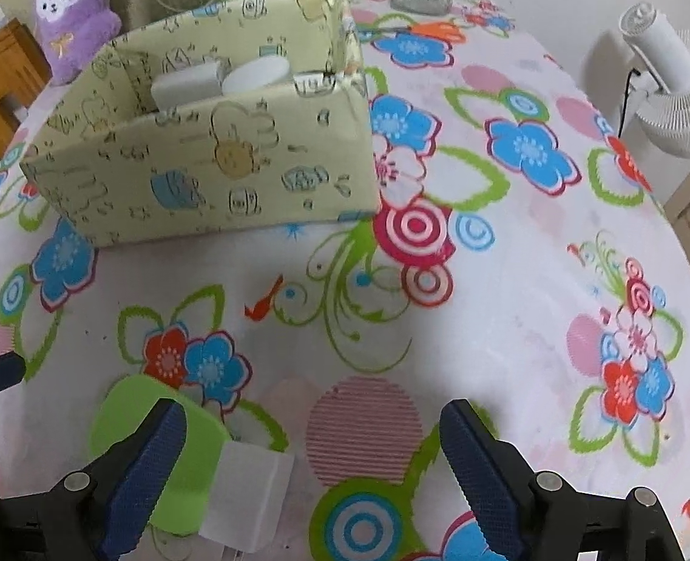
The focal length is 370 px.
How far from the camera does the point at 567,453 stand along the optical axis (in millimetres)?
159

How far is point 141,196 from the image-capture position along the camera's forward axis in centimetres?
18.2

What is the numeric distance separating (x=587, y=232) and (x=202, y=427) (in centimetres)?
26.9

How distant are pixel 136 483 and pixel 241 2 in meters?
0.29

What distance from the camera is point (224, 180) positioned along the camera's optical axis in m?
0.18

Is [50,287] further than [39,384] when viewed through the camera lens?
Yes

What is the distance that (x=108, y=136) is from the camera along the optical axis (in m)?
0.14

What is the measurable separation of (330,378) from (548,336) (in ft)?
0.41

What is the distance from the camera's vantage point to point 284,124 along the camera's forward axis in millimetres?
152

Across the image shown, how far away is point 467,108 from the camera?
0.912ft

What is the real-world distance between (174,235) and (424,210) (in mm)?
159

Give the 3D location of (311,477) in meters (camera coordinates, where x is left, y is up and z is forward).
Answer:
(0.015, -0.095, 0.162)

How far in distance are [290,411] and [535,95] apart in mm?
340

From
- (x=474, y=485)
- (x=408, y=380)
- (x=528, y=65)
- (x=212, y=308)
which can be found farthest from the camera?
(x=528, y=65)

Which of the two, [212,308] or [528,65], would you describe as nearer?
[212,308]

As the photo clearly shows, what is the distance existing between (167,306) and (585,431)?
255mm

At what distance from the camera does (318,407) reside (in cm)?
17.8

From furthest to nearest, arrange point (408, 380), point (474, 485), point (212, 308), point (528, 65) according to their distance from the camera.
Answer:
point (528, 65) > point (212, 308) > point (408, 380) > point (474, 485)

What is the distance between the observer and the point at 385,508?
154 mm

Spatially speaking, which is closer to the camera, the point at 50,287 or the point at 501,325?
the point at 501,325

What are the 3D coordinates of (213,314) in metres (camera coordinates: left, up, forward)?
(0.075, -0.019, 0.204)

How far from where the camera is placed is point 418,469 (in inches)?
6.38

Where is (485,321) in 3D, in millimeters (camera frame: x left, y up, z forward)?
(-77, -22, 195)
